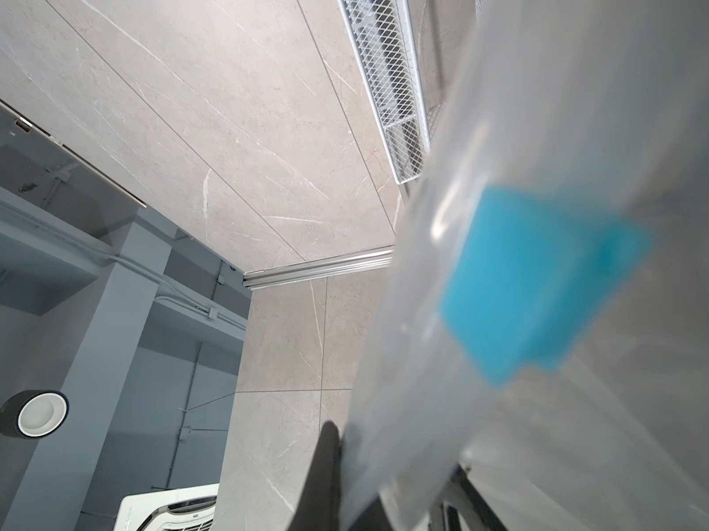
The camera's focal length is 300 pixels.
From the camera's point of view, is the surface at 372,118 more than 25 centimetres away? yes
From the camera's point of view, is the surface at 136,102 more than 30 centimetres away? yes
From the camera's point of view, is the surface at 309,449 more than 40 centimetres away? yes
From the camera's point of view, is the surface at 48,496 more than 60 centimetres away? yes
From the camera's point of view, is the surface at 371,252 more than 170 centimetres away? no
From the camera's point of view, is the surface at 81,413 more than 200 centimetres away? no
